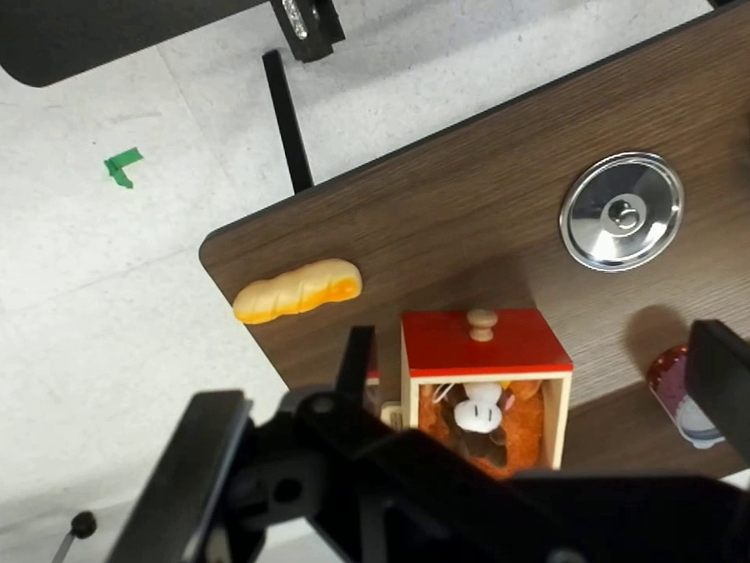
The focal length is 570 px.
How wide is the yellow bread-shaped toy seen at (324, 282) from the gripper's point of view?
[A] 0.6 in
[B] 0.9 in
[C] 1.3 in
[C] 1.3 in
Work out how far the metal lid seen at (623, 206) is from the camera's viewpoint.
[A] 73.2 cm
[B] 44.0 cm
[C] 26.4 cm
[B] 44.0 cm
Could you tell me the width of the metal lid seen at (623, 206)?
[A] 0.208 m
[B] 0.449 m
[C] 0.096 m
[C] 0.096 m
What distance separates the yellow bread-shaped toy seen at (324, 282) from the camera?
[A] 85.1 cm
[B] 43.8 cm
[B] 43.8 cm
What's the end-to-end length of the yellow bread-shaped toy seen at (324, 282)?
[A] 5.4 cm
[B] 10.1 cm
[B] 10.1 cm
